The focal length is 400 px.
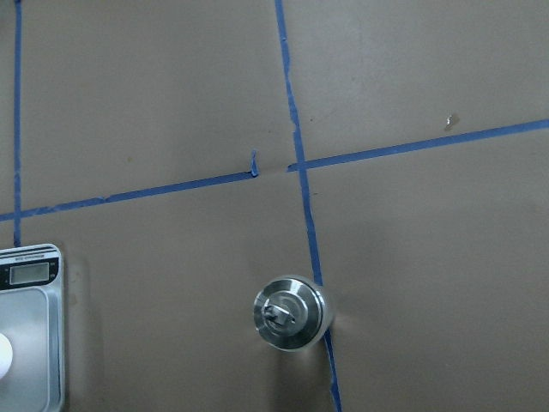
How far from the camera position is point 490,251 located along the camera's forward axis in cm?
43.6

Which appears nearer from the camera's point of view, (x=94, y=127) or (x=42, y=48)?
(x=94, y=127)

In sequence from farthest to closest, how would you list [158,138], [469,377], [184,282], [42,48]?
[42,48]
[158,138]
[184,282]
[469,377]

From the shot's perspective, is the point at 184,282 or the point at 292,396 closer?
the point at 292,396

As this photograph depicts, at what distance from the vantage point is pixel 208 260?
0.484 m

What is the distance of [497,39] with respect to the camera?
1.585 feet

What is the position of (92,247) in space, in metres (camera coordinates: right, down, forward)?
(-0.236, 0.055, 0.511)

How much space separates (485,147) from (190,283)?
38.4 centimetres

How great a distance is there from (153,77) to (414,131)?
0.354 meters

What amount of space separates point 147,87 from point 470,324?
1.633 feet

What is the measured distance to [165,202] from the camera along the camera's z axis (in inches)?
20.00

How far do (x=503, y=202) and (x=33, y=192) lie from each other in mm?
596

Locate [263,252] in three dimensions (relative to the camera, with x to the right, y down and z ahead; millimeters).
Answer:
(-14, 58, 475)

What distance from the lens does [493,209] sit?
0.445 m

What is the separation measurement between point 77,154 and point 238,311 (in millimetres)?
307

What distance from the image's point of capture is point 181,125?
527 mm

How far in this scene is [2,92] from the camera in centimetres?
58.5

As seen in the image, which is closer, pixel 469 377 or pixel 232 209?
pixel 469 377

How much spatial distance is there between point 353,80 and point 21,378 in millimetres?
543

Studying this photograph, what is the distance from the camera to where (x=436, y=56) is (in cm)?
49.1

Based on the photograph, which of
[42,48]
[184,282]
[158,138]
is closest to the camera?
[184,282]

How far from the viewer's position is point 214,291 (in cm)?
47.5

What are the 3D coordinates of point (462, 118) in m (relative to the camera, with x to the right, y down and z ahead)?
(0.222, -0.102, 0.471)
